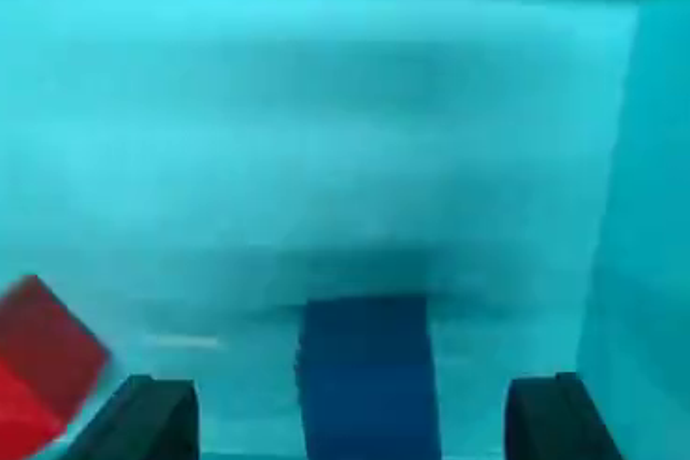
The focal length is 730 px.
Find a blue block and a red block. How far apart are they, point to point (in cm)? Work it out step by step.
Blue block: at (365, 359), depth ≈ 25.9 cm
Red block: at (4, 388), depth ≈ 24.8 cm
Offset across the image ≈ 12.5 cm
Depth offset = 25.9 - 24.8 = 1.1 cm
Distance = √(offset across the image² + depth offset²) = √(12.5² + 1.1²) = 12.5 cm
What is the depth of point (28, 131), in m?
0.270
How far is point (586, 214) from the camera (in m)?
0.292
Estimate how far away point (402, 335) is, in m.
0.273
